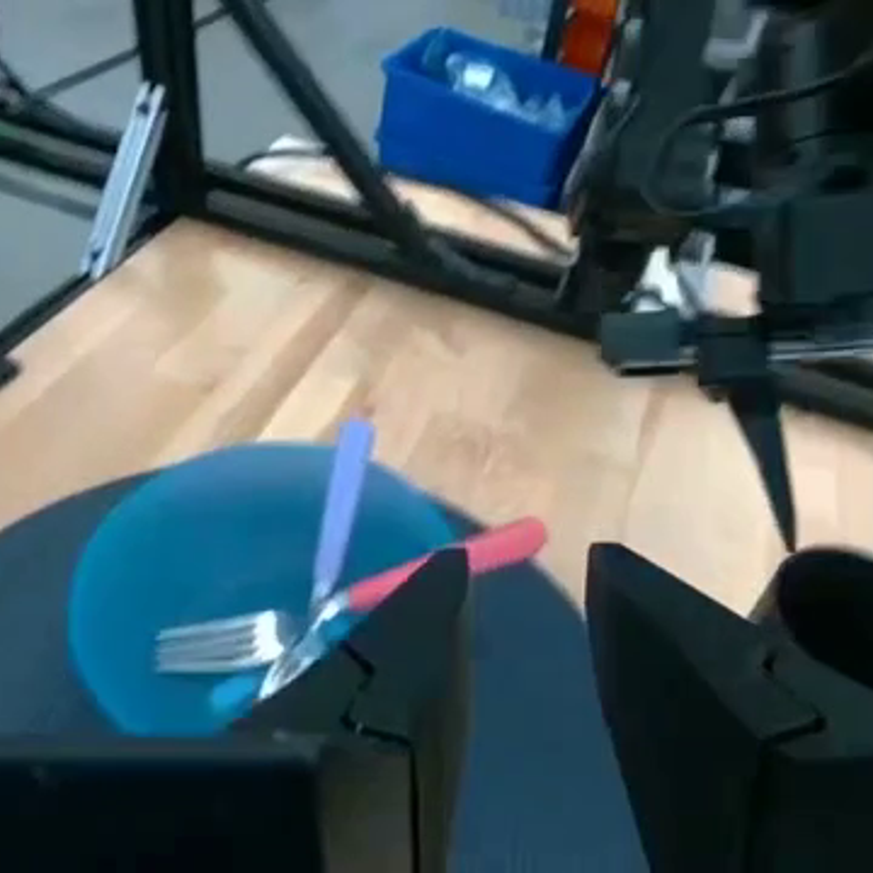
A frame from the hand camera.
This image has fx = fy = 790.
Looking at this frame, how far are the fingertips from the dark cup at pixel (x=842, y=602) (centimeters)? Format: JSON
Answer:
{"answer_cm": 27.9}
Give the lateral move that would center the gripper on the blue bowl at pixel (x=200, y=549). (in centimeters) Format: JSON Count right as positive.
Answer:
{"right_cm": -13.7}
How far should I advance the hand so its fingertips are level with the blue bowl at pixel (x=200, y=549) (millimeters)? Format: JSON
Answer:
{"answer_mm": 256}
